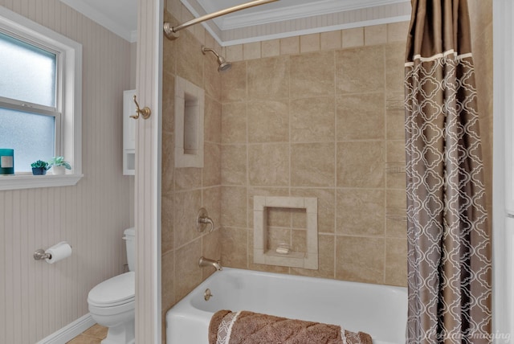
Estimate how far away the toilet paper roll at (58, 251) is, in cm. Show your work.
Opposite edges: (45, 259), (71, 248)
Real span ≈ 20.5 cm
Apparent span = √((71 − 45)² + (259 − 248)²) = 28 px
Focal length ≈ 280 px
Depth = focal length × real span / apparent span = 280 × 20.5 / 28 = 205.0 cm
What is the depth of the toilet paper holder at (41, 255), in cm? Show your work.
Opposite edges: (33, 256), (51, 254)
Real span ≈ 12.7 cm
Apparent span = √((51 − 33)² + (256 − 254)²) = 18 px
Depth = focal length × real span / apparent span = 280 × 12.7 / 18 = 197.6 cm
